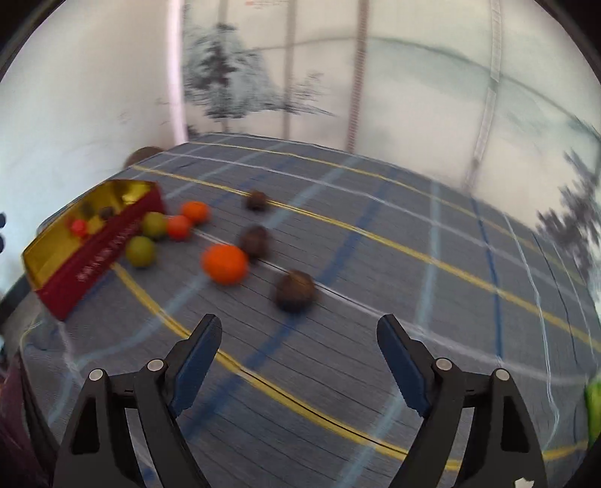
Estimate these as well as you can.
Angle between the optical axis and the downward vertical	51°
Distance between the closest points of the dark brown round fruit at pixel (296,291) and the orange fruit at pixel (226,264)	0.03 m
